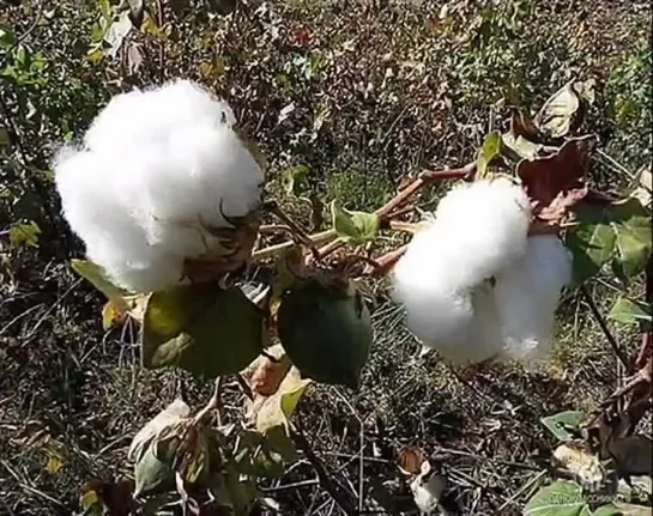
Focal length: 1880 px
i need the depth for the cotton plant branch at pixel (384, 213)
Use inches. Format: JSON Answer: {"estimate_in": 28}
i need the depth for the branch at pixel (406, 195)
Use inches. Format: JSON Answer: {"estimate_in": 28}
i need the depth for point (488, 260)
Use inches. Format: JSON Answer: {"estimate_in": 25}
i need the depth for point (225, 309)
Use inches. Format: JSON Answer: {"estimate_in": 26}
